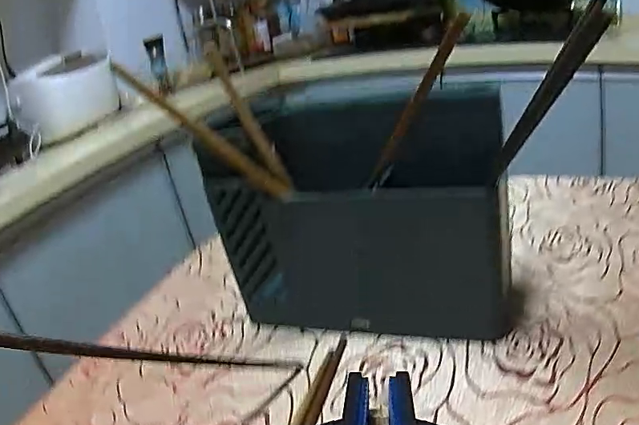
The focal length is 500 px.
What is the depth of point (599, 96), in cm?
94.4
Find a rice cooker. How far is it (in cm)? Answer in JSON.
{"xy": [59, 96], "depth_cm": 92.4}
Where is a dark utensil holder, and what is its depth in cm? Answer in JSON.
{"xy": [411, 258], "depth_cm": 31.5}
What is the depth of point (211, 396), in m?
0.329
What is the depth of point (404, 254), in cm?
31.5
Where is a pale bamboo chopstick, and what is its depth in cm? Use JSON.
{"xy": [202, 132], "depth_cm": 29.5}
